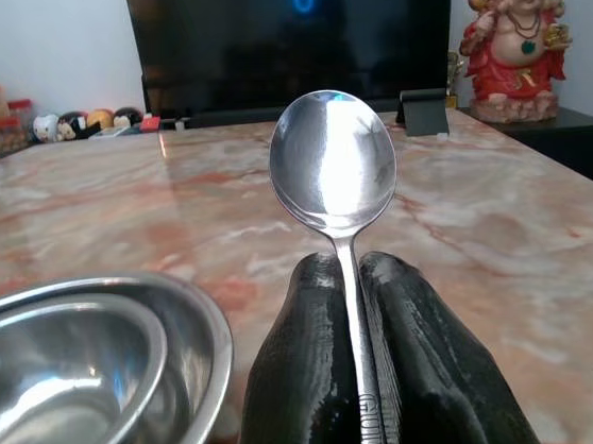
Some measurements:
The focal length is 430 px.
The surface at (483, 6) and the surface at (592, 414) sit about 1.44 metres from each other.
Straight-line distance, the spoon at (335, 172) to the surface at (74, 443): 0.17 metres.
From the surface at (109, 211) to the surface at (566, 293) it is 0.44 metres.
Of the surface at (109, 211) and the spoon at (335, 172), the more distant from the viewpoint is the surface at (109, 211).
Looking through the camera, the surface at (488, 49) is about 1.32 metres away.
The depth of the surface at (483, 6) minus the depth of the surface at (388, 300) comes out to 1.24 metres.
In this image, the depth of the surface at (592, 414) is roughly 0.18 metres.
In camera coordinates, the surface at (566, 293) has a depth of 0.26 metres.
